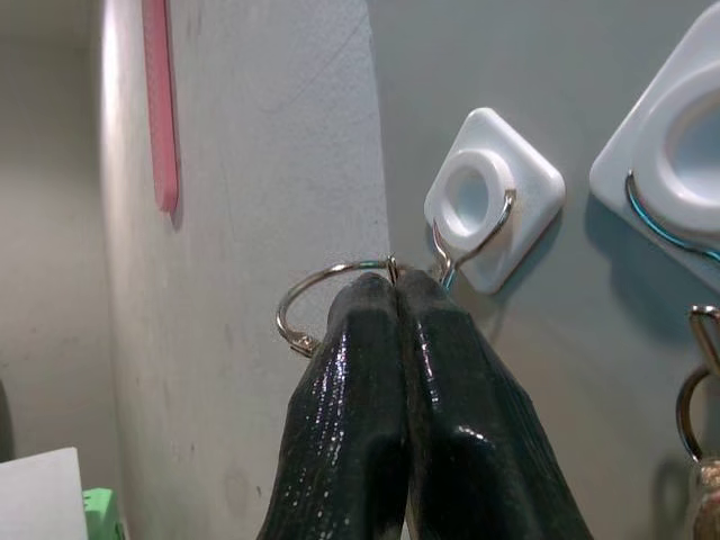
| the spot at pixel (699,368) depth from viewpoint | 0.076 metres |
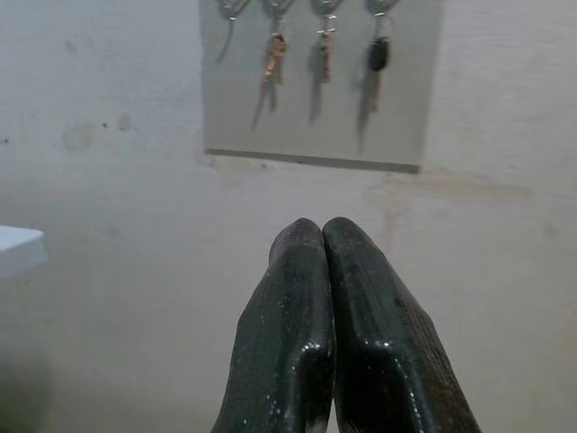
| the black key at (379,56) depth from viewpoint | 0.398 metres |
